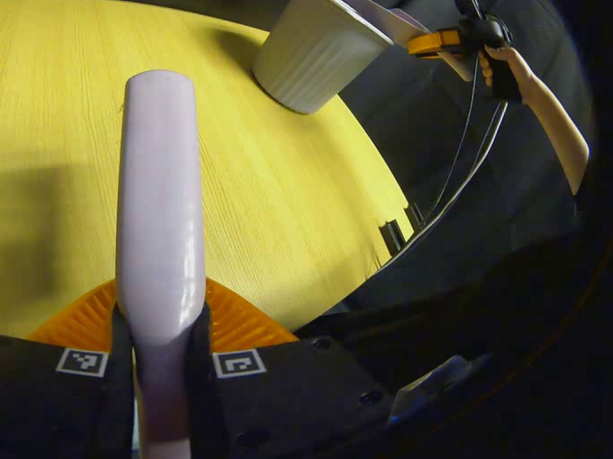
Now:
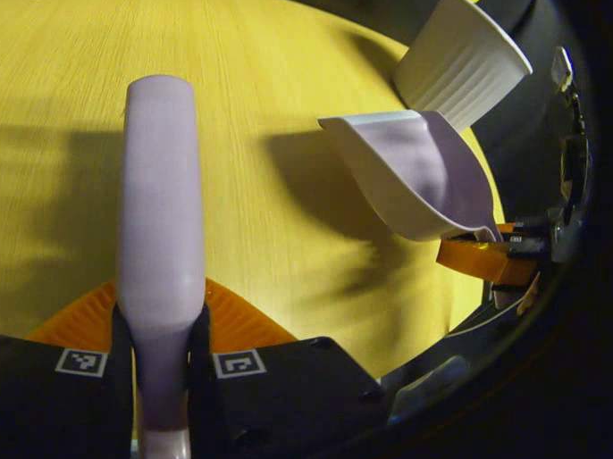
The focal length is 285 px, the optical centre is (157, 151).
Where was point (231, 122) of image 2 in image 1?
[93, 127]
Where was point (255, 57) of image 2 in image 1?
[115, 67]
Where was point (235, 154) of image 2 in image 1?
[98, 152]
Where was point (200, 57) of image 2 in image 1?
[66, 74]
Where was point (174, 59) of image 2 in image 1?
[44, 79]
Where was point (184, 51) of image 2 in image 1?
[52, 70]
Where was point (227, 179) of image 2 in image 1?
[94, 173]
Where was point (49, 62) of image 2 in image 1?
out of view
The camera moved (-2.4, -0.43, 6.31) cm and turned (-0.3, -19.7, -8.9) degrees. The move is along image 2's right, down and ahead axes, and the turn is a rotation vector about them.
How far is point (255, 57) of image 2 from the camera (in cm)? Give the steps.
In image 1: (115, 67)
Lens distortion: too large to triangulate
Depth ≈ 31.4 cm
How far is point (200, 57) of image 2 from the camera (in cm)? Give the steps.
In image 1: (66, 74)
Lens distortion: too large to triangulate
Depth ≈ 30.0 cm
